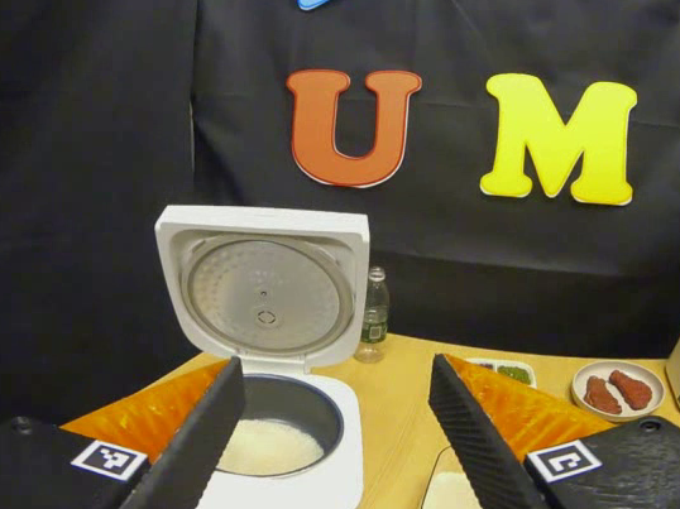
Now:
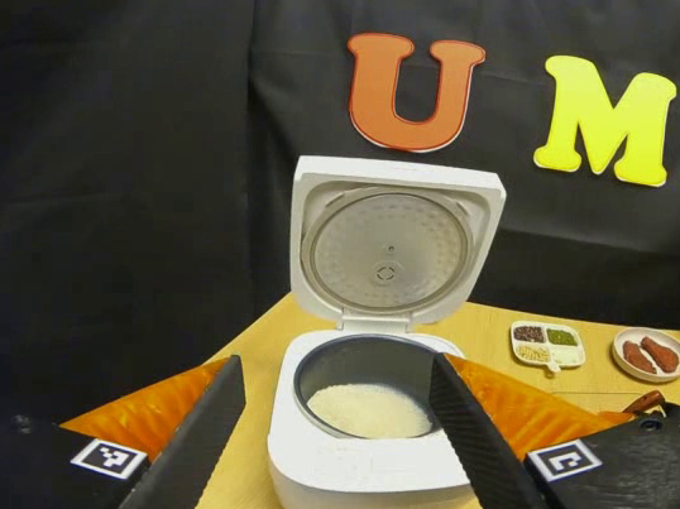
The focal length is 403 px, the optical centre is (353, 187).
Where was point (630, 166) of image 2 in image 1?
[588, 185]
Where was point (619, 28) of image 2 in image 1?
[567, 36]
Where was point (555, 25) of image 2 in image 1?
[495, 41]
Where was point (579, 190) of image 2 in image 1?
[534, 214]
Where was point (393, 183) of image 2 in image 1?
[246, 231]
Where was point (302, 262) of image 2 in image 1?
[186, 305]
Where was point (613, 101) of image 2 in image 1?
[564, 117]
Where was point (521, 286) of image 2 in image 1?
[474, 319]
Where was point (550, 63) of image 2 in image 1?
[491, 83]
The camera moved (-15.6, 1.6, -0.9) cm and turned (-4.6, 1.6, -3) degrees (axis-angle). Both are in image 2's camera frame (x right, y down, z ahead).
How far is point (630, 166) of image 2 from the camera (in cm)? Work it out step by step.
Match in image 1: (588, 185)
Lens distortion: too large to triangulate
Depth by eye ~ 76.2 cm
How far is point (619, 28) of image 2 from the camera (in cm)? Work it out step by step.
Match in image 1: (567, 36)
Lens distortion: too large to triangulate
Depth by eye ~ 70.5 cm
